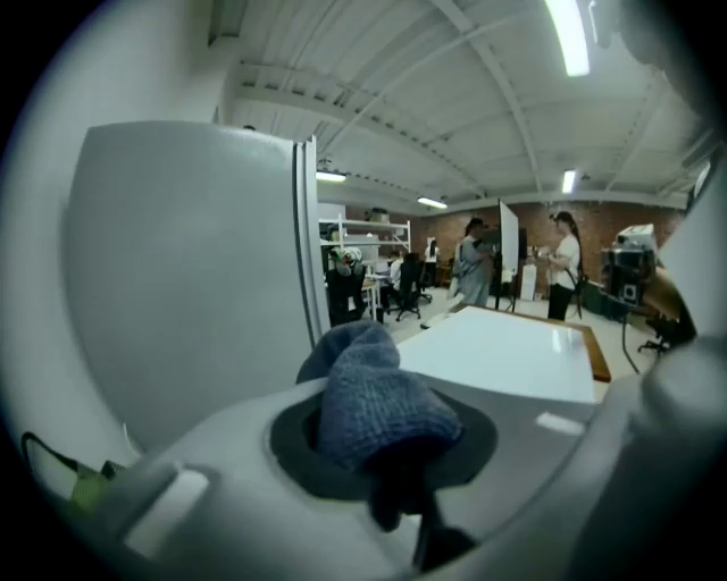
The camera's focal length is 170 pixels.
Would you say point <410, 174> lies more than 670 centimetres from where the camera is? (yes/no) No
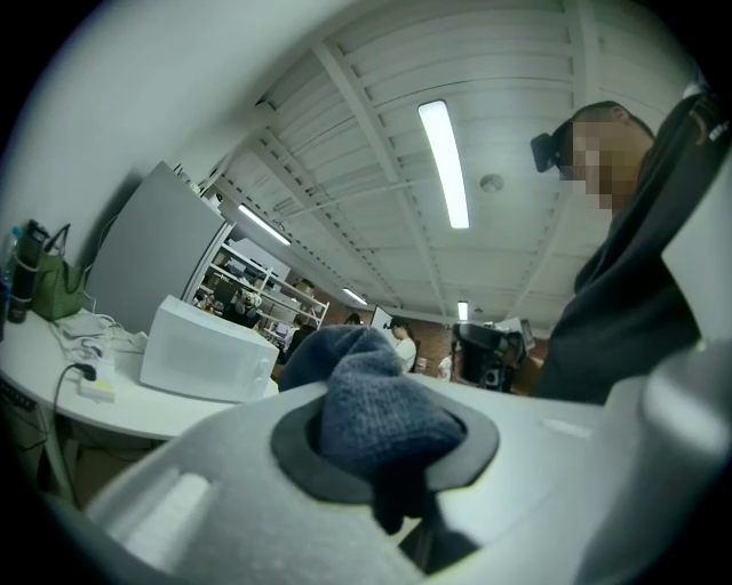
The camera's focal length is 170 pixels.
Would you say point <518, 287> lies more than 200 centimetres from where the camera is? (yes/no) Yes
